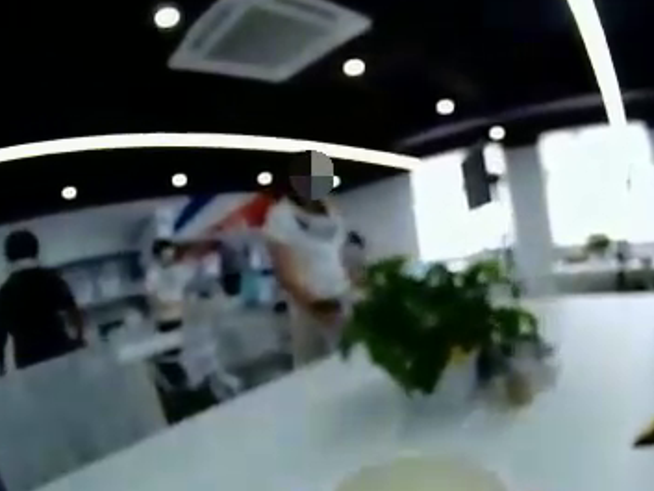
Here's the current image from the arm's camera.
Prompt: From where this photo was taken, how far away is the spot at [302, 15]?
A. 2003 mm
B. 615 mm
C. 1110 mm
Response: A. 2003 mm

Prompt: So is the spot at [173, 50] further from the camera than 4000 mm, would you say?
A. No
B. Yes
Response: A. No

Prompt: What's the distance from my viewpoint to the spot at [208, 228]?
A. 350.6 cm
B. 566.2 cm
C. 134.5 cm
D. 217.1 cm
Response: B. 566.2 cm

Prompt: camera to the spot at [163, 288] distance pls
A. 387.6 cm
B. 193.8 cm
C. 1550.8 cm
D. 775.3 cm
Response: A. 387.6 cm

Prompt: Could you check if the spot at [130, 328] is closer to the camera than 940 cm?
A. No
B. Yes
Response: B. Yes

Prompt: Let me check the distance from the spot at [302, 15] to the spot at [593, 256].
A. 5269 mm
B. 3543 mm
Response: B. 3543 mm

